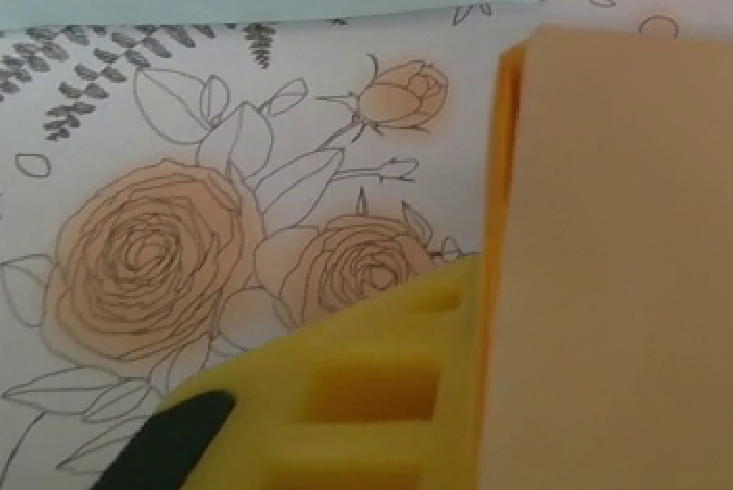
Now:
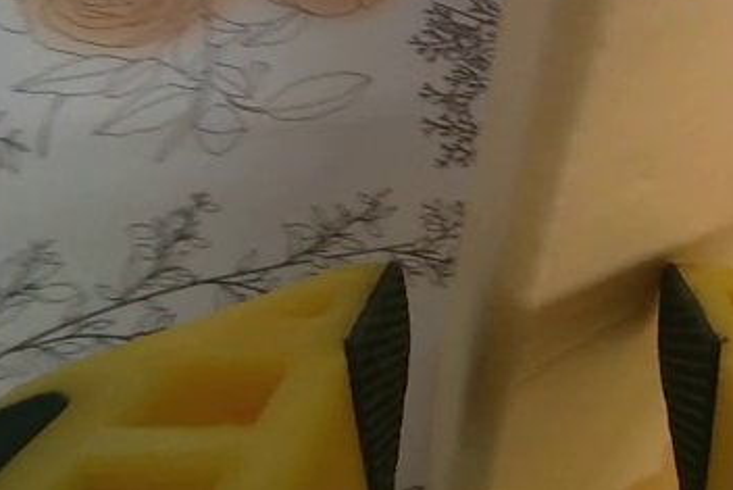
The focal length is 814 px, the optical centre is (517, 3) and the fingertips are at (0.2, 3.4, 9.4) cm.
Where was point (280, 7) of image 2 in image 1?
[289, 332]
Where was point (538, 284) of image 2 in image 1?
out of view
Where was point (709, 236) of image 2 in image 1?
out of view
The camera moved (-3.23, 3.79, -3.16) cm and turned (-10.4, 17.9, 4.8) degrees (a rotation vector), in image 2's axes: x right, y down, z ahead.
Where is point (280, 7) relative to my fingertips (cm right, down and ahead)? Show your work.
Same point in image 1: (289, 332)
Lens distortion: small
Corrected for the turn = (289, 332) rotated by (10.4, -17.9, -4.8) degrees = (29, 233)
Disparity in x = 29 - 280 = -251 px
Pixels from centre = 29 - 517 = -488 px
Depth = (focal length * move right - pixels from centre * move ahead) / disparity = (814 * (-3.23) - (-488) * (-3.16)) / (-251) = (-2629.22 - 1542.08) / (-251) = -4171.3 / (-251) = 16.6 cm
Right of the camera = (x - centre x) * depth / focal length = (280 - 517) * 16.6 / 814 = -4.8 cm
Down from the camera = (y - centre y) * depth / focal length = (7 - 3) * 16.6 / 814 = 0.1 cm
From the fingertips = (right, down, depth) - fingertips = (-4.8, 0.1, 16.6) - (0.2, 3.4, 9.4) = (-5.0, -3.3, 7.2) cm
Would closing now pinch that exact spot? no
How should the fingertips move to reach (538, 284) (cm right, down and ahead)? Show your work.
Same point in image 1: out of view, so can't triangulate
Estimated depth ≈ 8.3 cm
Right of the camera = (x - centre x) * depth / focal length = (538 - 517) * 8.3 / 814 = 0.2 cm
Down from the camera = (y - centre y) * depth / focal length = (284 - 3) * 8.3 / 814 = 2.9 cm
From the fingertips = (right, down, depth) - fingertips = (0.2, 2.9, 8.3) - (0.2, 3.4, 9.4) = (0.0, -0.5, -1.1) cm
Would closing now pinch that exact spot? yes
